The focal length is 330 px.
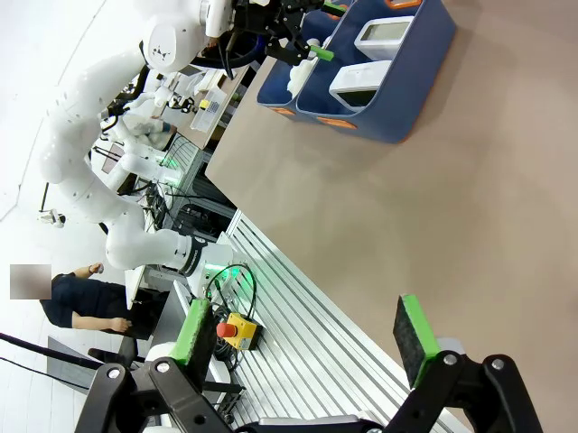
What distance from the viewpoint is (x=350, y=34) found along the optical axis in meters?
0.536

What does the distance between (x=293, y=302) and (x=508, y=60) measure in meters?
0.639

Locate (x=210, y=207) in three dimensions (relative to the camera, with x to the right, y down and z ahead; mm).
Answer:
(-490, -95, 2004)

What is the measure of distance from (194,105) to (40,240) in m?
3.286

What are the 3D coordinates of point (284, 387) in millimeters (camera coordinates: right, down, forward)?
(-10, 362, 662)

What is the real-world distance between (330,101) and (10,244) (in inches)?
177.79

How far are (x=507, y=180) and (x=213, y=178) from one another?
2.849 feet

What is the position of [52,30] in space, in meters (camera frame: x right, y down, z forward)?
(-3.297, -2.691, 3.116)

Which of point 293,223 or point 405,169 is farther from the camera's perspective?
point 293,223

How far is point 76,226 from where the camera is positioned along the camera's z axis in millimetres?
4106

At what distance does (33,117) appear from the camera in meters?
3.497

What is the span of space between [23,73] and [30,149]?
3.717 ft

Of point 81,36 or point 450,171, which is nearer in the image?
point 450,171

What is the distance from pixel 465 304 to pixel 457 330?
0.029 m

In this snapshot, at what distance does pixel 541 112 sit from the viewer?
0.284 m

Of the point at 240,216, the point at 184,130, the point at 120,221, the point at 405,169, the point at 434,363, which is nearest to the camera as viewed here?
the point at 434,363

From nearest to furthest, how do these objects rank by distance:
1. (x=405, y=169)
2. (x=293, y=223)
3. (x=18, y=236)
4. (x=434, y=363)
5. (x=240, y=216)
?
(x=434, y=363) < (x=405, y=169) < (x=293, y=223) < (x=240, y=216) < (x=18, y=236)

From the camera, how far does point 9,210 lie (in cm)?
350.1

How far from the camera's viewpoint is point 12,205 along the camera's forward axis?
3676 millimetres

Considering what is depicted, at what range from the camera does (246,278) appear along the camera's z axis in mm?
929

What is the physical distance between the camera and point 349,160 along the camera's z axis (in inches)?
20.88

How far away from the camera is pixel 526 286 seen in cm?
25.6
